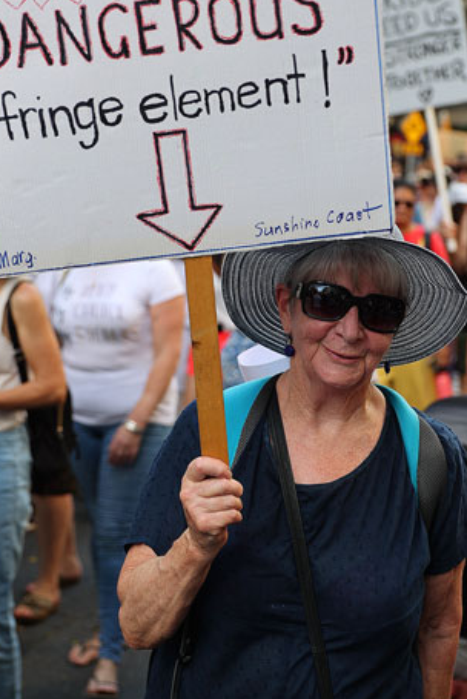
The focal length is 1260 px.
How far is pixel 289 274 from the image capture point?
2.48 m

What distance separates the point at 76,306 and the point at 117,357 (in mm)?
272

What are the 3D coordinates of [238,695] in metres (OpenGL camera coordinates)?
(0.01, -0.62, -2.30)

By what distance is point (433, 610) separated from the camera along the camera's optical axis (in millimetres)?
2545

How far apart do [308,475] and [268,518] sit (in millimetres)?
115

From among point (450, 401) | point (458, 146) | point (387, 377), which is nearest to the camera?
point (450, 401)

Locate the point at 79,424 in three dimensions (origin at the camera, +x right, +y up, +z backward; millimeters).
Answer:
(-644, -313, -5286)

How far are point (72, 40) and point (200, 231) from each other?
0.40 metres

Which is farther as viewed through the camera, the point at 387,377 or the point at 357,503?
the point at 387,377

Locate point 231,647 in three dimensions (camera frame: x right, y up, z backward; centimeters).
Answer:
(0, -54, -232)

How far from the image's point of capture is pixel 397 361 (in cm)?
271

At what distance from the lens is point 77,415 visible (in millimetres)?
5277

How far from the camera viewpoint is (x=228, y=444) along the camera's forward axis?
2325mm

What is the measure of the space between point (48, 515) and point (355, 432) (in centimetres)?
373

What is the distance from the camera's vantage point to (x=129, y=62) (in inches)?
87.1

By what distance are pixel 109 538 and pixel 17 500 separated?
681 mm

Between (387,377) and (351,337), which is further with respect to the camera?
(387,377)

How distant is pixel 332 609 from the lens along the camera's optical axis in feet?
7.49

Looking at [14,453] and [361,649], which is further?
[14,453]

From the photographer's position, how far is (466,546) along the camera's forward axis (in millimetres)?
2475

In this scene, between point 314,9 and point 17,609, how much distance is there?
423 cm

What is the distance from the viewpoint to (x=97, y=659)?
5264 mm

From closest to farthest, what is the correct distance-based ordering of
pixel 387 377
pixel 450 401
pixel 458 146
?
pixel 450 401 < pixel 387 377 < pixel 458 146
